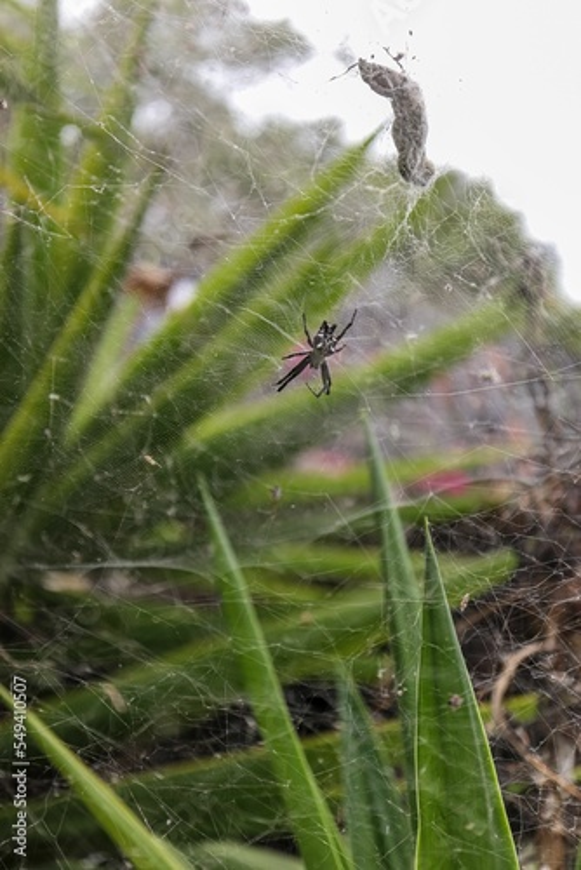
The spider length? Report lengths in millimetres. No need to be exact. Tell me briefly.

Somewhere around 38 millimeters.

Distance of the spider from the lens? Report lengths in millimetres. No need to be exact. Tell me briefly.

Depth: 454 millimeters.

